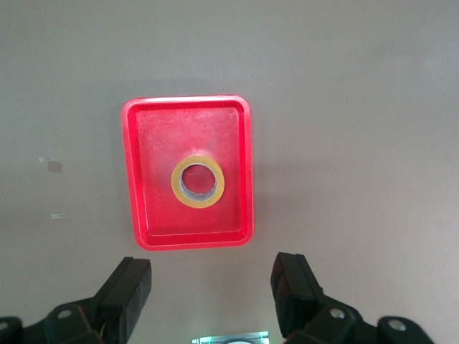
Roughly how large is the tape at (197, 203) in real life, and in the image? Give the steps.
True span ≈ 11.3 cm
Edges: (197, 155), (197, 208)
Span in pixels = 208 - 155 = 53 px
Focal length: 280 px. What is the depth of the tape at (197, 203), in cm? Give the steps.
Depth = focal length * true span / span in pixels = 280 * 11.3 / 53 = 59.7 cm
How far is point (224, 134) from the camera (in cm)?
60.6
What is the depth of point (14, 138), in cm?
58.6
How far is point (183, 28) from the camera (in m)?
0.56
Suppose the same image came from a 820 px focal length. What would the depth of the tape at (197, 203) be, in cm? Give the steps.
Depth = focal length * true span / span in pixels = 820 * 11.3 / 53 = 174.8 cm
